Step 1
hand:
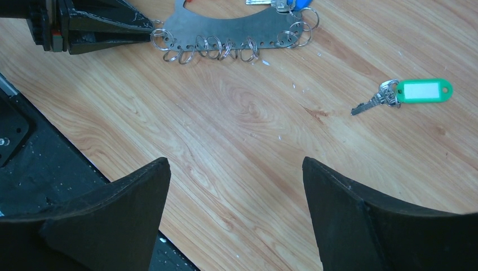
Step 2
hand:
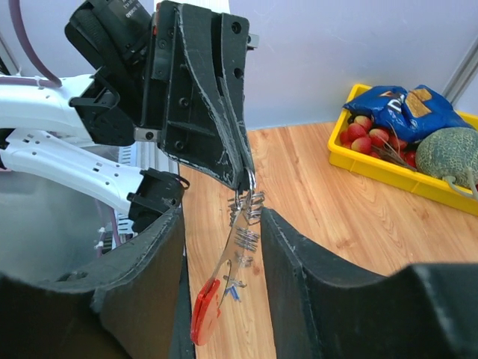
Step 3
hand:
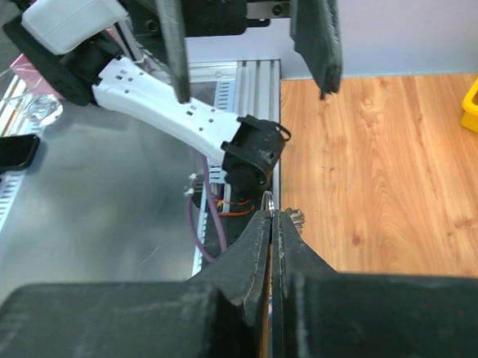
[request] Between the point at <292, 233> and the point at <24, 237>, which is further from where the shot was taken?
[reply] The point at <24, 237>.
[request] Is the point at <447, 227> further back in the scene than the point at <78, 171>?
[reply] no
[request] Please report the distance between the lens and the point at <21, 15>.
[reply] It's roughly 41.4 cm from the lens.
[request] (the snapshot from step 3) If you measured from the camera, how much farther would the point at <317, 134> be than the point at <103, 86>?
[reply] The point at <317, 134> is farther by 16.5 cm.
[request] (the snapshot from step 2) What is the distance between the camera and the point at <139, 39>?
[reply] The point at <139, 39> sits about 26.3 cm away.
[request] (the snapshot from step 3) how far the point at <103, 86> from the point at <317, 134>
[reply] Just about 35.9 cm.
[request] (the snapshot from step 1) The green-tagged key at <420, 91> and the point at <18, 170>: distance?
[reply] That's roughly 44.5 cm.
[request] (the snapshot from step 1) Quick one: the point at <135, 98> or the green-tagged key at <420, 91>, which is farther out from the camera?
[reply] My answer is the point at <135, 98>.
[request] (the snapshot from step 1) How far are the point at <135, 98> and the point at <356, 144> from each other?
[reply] That's roughly 23.9 cm.
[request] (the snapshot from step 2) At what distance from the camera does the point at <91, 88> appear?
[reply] Somewhere near 33.2 cm.
